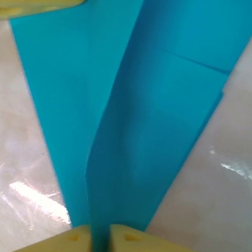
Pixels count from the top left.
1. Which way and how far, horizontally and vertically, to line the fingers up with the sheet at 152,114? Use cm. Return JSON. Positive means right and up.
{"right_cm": 1.7, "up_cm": 4.4}
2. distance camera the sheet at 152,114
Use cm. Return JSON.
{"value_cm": 8.6}
